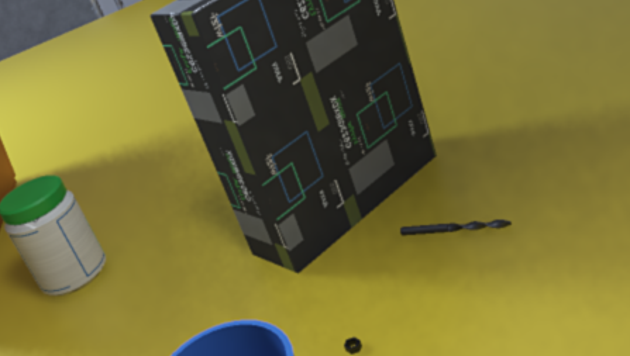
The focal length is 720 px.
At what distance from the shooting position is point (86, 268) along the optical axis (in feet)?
2.057

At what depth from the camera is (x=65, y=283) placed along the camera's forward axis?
62.0 centimetres

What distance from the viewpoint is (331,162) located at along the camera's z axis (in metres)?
0.560

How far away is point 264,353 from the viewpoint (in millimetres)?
350

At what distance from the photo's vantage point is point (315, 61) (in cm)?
53.1

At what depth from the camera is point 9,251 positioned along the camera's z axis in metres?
0.746

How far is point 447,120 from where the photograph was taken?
69.7cm

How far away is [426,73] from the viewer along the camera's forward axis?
2.635ft

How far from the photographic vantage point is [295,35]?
515mm
